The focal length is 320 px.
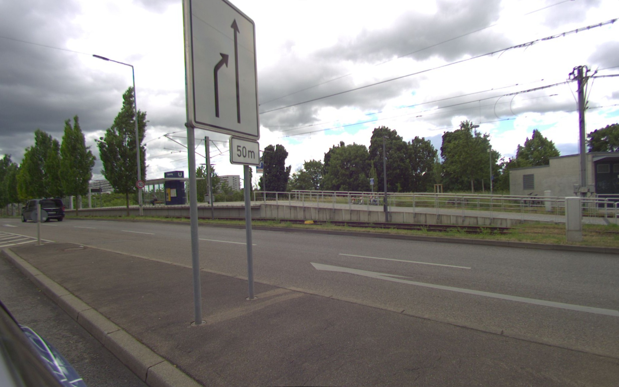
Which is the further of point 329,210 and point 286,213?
point 286,213

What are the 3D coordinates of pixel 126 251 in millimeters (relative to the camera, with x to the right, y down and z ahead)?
(-5271, 1688, 9514)

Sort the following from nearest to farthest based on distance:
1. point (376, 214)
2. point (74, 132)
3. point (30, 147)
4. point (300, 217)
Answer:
point (376, 214)
point (300, 217)
point (74, 132)
point (30, 147)

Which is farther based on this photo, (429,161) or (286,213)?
(429,161)

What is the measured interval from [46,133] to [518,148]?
60.2m

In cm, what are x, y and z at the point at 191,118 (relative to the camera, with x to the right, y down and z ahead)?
(-117, -74, 331)

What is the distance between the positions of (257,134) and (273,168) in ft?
176

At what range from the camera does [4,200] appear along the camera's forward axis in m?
52.7

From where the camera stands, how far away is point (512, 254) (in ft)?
25.2

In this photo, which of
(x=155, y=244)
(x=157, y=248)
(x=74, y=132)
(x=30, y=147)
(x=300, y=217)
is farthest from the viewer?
(x=30, y=147)

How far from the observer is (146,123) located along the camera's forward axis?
2689cm

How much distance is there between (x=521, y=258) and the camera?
7.12 meters

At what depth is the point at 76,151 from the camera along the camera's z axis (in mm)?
32000

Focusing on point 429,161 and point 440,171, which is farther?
point 429,161

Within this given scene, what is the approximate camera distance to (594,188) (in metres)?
18.6

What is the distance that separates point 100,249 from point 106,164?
1920cm

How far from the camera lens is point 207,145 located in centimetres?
3115

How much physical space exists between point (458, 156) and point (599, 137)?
23622 millimetres

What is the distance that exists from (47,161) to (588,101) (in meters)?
46.5

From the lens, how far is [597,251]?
300 inches

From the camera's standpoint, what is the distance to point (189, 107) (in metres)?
3.32

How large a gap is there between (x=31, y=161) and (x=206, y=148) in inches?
941

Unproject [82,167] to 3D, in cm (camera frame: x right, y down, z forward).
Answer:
(-2233, -240, 3235)
